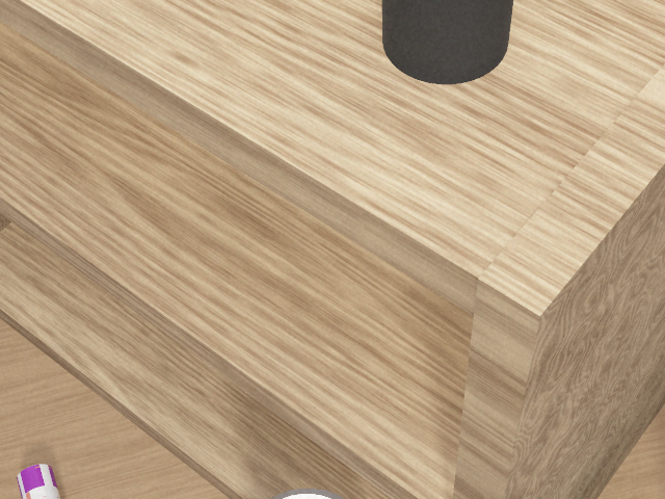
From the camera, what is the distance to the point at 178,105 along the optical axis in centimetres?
30.9

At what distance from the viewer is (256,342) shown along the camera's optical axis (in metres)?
0.433

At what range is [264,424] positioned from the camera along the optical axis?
0.578 metres

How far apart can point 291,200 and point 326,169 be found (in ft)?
0.063

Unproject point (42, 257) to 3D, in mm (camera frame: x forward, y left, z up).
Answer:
(646, 167, -4)

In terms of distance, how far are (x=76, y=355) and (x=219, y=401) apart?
8.5 cm

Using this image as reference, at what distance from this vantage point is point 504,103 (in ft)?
0.979

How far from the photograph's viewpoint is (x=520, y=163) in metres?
0.286

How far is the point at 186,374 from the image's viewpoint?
0.597 m

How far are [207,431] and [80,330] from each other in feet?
0.319

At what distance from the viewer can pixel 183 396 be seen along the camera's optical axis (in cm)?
59.0

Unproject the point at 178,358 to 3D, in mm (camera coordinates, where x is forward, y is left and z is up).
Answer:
(603, 83, -58)

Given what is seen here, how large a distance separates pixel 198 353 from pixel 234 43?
165 millimetres

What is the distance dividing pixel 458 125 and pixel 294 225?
0.179 meters

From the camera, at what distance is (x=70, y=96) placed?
51.3cm

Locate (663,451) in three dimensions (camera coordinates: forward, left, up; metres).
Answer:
(0.580, -0.170, -0.104)

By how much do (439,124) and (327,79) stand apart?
0.111 feet

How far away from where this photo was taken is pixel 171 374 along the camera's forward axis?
0.598 metres
